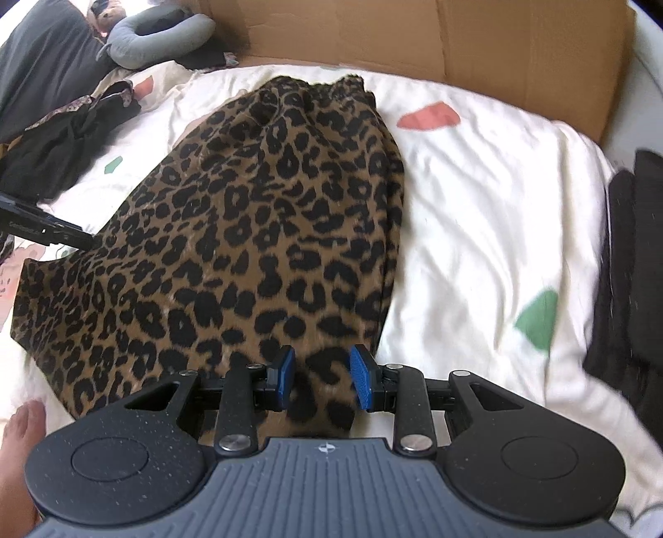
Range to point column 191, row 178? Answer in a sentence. The camera is 25.8cm from point column 191, row 178.
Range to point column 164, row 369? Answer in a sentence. The camera is 16.1cm from point column 164, row 369.
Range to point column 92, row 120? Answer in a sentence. The camera is 37.2cm from point column 92, row 120.
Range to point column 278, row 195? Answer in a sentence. The camera is 22.0cm from point column 278, row 195.
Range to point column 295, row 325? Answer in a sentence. The camera is 16.6cm from point column 295, row 325.
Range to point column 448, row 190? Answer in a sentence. The camera is 22.6cm from point column 448, row 190.
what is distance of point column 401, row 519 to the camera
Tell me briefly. 3.6cm or so.
